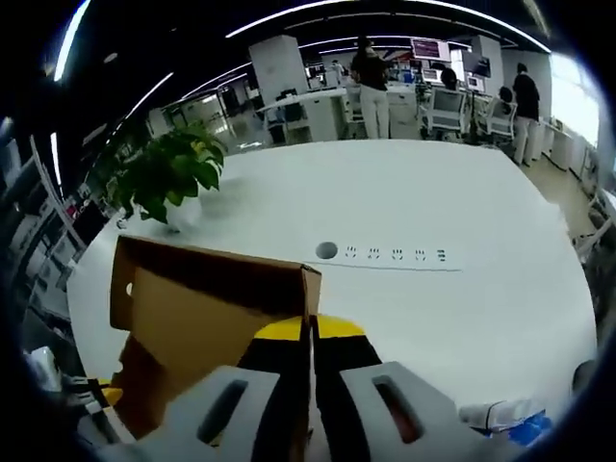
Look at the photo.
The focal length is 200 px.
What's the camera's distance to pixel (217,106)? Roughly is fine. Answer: approximately 4.83 m
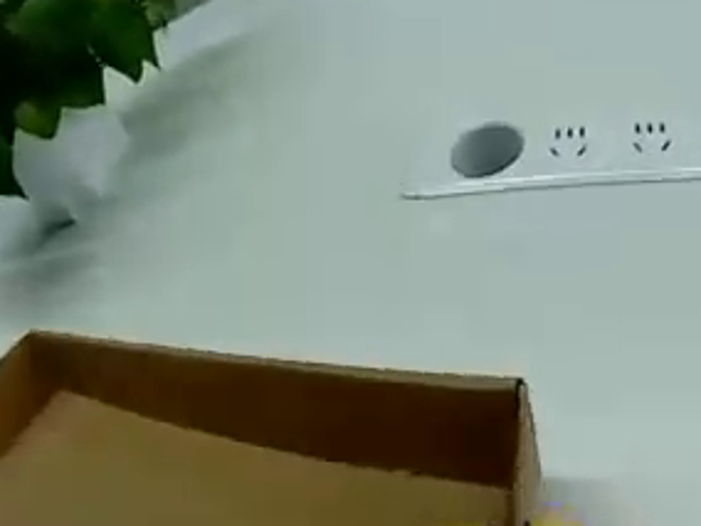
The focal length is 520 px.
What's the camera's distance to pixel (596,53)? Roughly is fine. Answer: approximately 0.28 m
